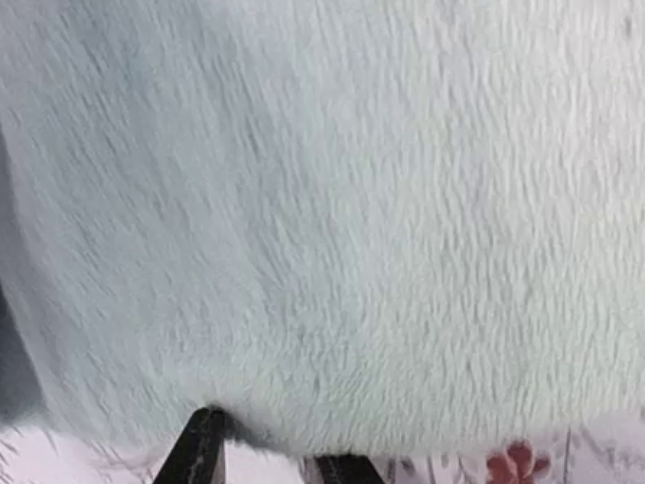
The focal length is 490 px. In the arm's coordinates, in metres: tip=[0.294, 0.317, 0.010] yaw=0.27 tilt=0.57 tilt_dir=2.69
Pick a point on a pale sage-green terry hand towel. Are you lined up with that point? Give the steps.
Pale sage-green terry hand towel: pixel (332, 120)
Where the gripper would land: (265, 426)
Offset right in the picture ≈ 0.015 m
Offset up in the picture ≈ 0.062 m
Picture right, in the arm's axes = (cos(yaw), sin(yaw)) = (cos(0.27), sin(0.27)) = (0.964, 0.267)
Picture up, in the arm's axes = (-sin(yaw), cos(yaw)) = (-0.267, 0.964)
Move = offset right × picture right + offset up × picture up = 0.015 × (0.964, 0.267) + 0.062 × (-0.267, 0.964) = (-0.002, 0.064) m
Goal = tip + move = (0.294, 0.317) + (-0.002, 0.064) = (0.292, 0.381) m
Distance to move = √((-0.002)² + 0.064²) = 0.064 m
Lined up (within 0.02 m)? 0.064 ≥ 0.02, so no
